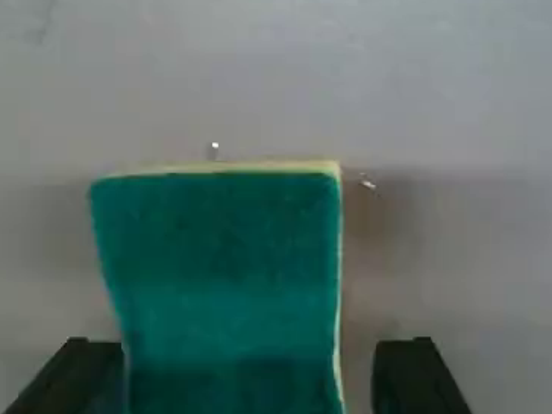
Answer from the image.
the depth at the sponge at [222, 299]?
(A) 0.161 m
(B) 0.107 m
(A)
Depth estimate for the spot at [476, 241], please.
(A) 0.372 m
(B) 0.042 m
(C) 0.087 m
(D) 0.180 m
(D)
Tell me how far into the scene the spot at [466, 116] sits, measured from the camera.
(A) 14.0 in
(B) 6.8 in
(B)
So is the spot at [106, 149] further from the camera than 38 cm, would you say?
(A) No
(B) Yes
(A)
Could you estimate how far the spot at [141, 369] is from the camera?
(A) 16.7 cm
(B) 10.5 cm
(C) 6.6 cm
(A)
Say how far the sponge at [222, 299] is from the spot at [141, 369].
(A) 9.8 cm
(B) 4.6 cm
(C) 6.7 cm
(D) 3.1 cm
(D)
